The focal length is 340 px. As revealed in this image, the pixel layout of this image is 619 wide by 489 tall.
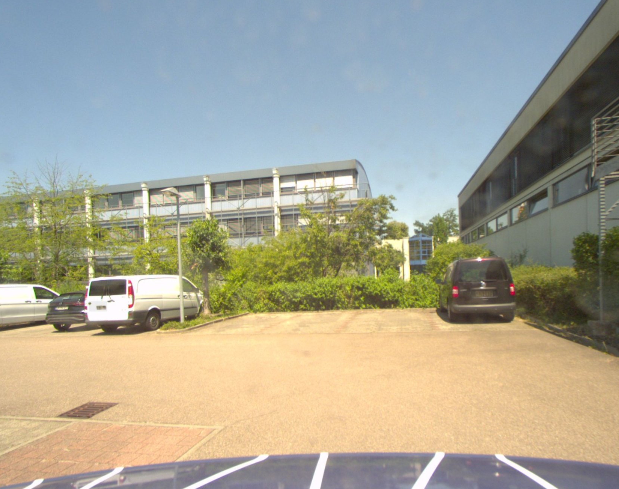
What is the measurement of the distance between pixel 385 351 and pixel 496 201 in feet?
65.5

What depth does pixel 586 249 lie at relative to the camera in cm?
701

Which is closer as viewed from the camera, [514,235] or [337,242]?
[337,242]

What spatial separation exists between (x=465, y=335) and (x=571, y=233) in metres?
7.30

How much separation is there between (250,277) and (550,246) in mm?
13579

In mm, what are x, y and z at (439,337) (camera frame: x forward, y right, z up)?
(8200, 3242, -2337)

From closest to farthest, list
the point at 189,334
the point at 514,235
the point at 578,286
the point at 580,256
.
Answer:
1. the point at 580,256
2. the point at 578,286
3. the point at 189,334
4. the point at 514,235

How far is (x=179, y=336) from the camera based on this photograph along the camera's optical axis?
34.4 feet

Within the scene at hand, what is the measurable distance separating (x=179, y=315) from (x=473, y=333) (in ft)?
29.3

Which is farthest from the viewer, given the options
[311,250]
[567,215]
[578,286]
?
[311,250]

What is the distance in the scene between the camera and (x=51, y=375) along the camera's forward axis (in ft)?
22.7

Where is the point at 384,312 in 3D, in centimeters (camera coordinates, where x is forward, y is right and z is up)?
(1351, 305, -278)

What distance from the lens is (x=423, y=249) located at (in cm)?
6943

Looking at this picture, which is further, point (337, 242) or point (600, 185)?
point (337, 242)

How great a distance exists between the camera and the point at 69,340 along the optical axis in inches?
440

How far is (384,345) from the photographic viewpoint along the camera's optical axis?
779cm

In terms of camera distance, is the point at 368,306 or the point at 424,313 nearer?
the point at 424,313

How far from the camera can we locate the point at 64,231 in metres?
27.6

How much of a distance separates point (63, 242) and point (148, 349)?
64.7ft

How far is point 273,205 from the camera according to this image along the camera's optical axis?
91.3 feet

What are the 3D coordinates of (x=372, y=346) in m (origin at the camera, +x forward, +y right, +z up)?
(7.72, 1.47, -2.38)

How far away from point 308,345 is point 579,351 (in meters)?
5.66

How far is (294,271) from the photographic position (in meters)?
15.5
